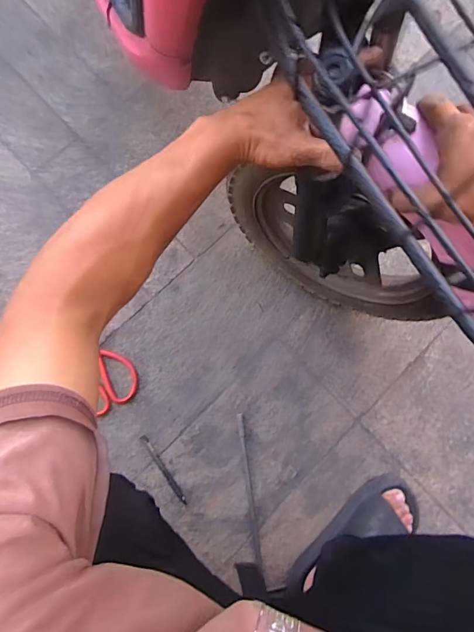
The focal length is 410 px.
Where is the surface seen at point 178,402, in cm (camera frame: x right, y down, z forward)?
(-9.9, 14.6, 69.0)

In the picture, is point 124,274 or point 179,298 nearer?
point 124,274

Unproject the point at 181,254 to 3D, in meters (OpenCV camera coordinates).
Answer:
(-0.098, -0.108, 0.718)

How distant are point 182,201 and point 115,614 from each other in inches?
11.17

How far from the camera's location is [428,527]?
70.8 cm

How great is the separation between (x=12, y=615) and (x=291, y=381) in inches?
22.37

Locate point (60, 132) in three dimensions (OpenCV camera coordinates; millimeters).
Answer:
(-308, -320, 719)

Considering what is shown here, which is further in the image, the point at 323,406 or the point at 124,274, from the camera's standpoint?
the point at 323,406

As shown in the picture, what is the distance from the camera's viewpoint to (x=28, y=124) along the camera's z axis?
2.350 ft

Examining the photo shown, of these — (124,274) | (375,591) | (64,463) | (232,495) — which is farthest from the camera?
(232,495)

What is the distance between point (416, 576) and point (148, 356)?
47.4cm

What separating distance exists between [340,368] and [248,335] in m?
0.174

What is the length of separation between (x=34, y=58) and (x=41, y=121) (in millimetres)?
120

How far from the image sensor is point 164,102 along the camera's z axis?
739 millimetres

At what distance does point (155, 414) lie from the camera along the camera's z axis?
0.683 m

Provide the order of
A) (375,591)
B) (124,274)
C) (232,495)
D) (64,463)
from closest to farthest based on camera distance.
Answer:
1. (64,463)
2. (124,274)
3. (375,591)
4. (232,495)

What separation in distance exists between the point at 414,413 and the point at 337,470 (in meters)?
0.169

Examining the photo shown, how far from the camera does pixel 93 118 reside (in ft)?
2.393

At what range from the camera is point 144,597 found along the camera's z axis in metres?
0.247

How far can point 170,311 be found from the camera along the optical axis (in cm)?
70.5

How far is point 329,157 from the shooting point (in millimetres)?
332

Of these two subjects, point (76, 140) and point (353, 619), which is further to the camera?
point (76, 140)

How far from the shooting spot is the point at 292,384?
0.714 m
